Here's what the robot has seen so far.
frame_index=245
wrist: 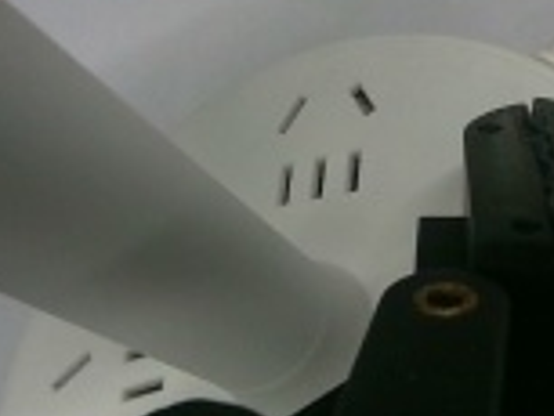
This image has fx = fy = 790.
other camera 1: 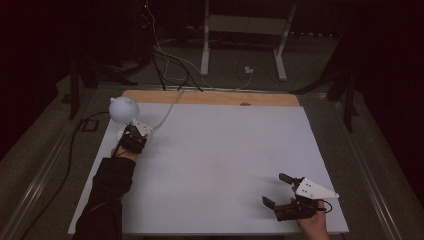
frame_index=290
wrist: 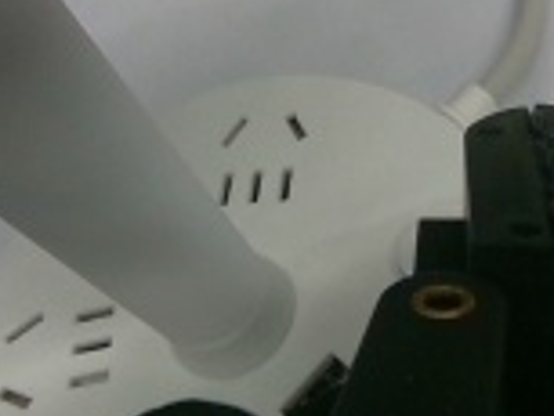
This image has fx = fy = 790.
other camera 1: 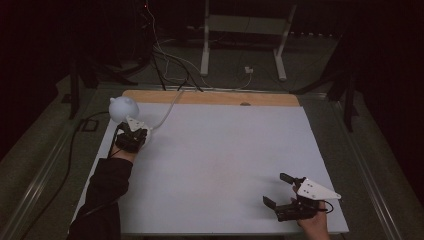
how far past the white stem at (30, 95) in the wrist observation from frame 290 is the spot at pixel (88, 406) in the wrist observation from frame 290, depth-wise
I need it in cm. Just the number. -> 6.3
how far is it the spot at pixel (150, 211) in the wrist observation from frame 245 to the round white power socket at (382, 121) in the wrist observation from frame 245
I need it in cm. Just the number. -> 5.8
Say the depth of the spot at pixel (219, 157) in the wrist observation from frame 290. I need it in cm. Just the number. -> 17.7
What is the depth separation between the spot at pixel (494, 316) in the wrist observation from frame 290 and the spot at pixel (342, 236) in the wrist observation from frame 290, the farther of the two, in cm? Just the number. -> 8.8
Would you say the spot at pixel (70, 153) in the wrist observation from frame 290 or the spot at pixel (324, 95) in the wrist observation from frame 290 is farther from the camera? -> spot at pixel (324, 95) in the wrist observation from frame 290
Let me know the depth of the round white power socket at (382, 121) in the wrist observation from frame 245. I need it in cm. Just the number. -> 13.3
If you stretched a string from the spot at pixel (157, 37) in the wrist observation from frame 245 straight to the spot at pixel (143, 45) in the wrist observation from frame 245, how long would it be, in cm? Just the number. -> 0.5
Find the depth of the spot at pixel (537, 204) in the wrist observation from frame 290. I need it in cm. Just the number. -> 7.8
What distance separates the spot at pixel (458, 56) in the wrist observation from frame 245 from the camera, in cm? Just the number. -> 13.1
